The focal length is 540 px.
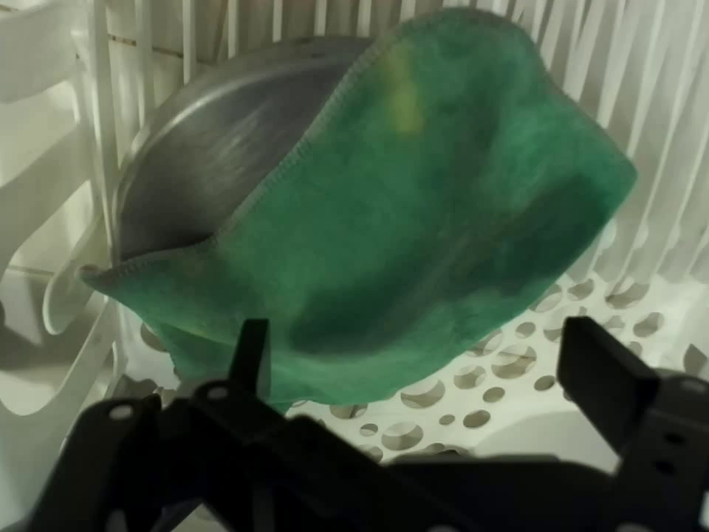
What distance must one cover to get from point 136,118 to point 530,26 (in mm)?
153

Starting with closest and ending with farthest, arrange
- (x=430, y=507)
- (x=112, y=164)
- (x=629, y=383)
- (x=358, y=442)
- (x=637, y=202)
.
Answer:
1. (x=430, y=507)
2. (x=629, y=383)
3. (x=112, y=164)
4. (x=637, y=202)
5. (x=358, y=442)

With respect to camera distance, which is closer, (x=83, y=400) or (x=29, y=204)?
(x=29, y=204)

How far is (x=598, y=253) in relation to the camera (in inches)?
10.01

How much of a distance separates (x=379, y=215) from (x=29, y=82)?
11.3 centimetres

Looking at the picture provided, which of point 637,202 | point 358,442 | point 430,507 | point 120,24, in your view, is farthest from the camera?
point 358,442

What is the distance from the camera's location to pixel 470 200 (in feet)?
0.525

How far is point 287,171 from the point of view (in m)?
0.151

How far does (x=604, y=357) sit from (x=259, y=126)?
0.111 metres

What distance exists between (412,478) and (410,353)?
0.097 m

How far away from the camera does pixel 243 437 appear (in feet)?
0.315

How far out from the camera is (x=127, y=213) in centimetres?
17.6

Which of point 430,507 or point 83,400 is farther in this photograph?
point 83,400

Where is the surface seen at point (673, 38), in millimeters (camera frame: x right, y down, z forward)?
(120, -86, 214)

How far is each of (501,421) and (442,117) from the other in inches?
8.49

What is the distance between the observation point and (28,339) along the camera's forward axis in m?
0.267

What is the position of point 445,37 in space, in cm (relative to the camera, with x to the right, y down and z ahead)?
(2.3, -5.8, 14.0)

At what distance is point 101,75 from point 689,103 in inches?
9.05

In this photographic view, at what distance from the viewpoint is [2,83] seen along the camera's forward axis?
5.74 inches

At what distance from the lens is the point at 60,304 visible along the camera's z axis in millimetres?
187

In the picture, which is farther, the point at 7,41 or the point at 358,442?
the point at 358,442

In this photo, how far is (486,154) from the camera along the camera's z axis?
0.154 metres

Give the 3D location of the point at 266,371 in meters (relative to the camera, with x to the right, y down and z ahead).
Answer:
(-0.023, 0.028, 0.140)
